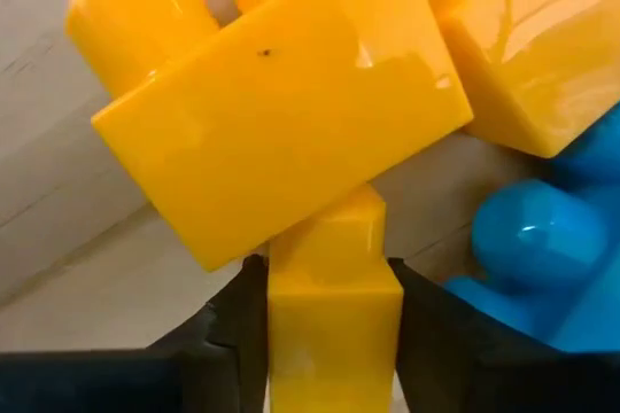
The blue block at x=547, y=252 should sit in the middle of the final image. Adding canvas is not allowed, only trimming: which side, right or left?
Left.
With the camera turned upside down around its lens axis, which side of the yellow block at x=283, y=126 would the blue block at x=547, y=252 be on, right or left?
Left.
